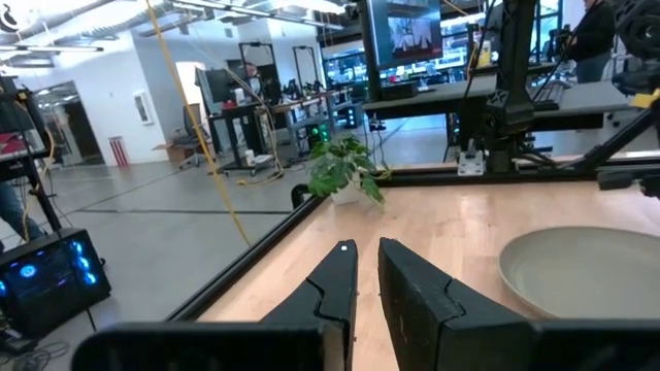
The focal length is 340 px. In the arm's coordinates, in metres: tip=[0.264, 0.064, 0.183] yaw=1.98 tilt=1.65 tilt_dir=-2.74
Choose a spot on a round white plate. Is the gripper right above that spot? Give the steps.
Round white plate: at (581, 271)
Spot straight below the gripper: below the picture
Error right in the picture ≈ 0.241 m
Error up in the picture ≈ 0.231 m
Picture right, in the arm's axes = (cos(yaw), sin(yaw)) = (cos(1.98), sin(1.98)) = (-0.398, 0.917)
Picture up, in the arm's axes = (-sin(yaw), cos(yaw)) = (-0.917, -0.398)
Move = error right × picture right + error up × picture up = 0.241 × (-0.398, 0.917) + 0.231 × (-0.917, -0.398) = (-0.308, 0.129) m
New position = tip + move = (0.264, 0.064) + (-0.308, 0.129) = (-0.044, 0.193) m
Distance to move = √((-0.308)² + 0.129²) = 0.334 m
Lined up (within 0.02 m)? 0.334 ≥ 0.02, so no
